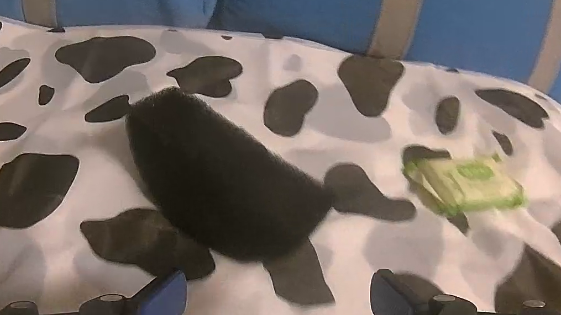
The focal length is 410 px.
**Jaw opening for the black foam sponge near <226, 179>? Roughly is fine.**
3 in, roughly.

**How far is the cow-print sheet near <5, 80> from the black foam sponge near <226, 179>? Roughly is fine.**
Around 11 in, point to point.

